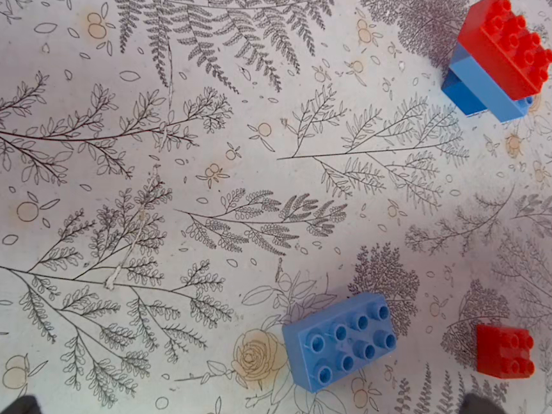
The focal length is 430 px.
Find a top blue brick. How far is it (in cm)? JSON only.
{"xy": [345, 336], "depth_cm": 23.9}
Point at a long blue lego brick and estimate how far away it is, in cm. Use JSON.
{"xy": [506, 109], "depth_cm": 31.3}
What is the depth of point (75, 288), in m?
0.205
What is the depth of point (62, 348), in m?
0.198
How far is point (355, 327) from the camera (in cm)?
24.4
